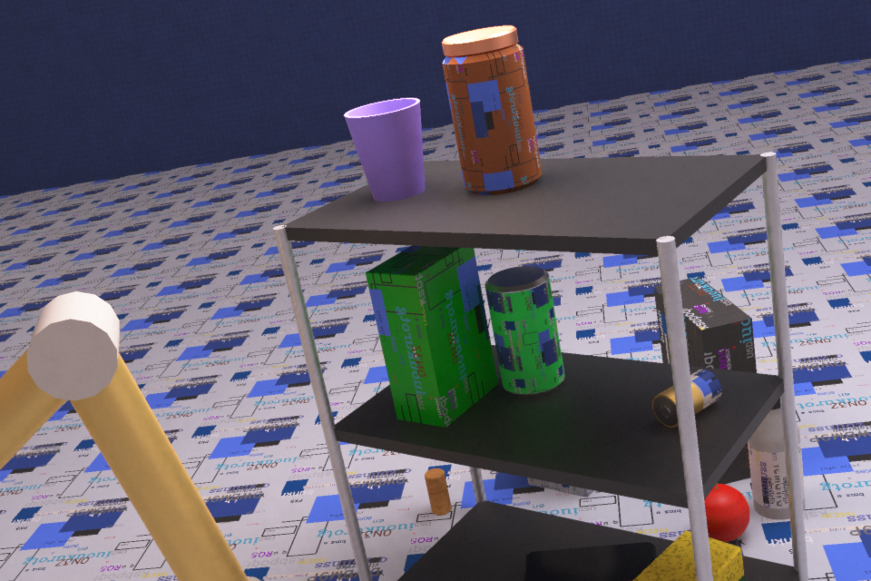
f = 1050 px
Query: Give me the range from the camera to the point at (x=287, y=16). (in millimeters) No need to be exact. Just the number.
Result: 3699
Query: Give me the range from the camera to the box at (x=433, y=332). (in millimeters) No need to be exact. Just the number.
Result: 1026
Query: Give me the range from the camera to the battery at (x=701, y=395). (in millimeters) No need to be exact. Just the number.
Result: 971
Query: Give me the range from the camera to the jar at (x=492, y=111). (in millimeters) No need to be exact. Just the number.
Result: 955
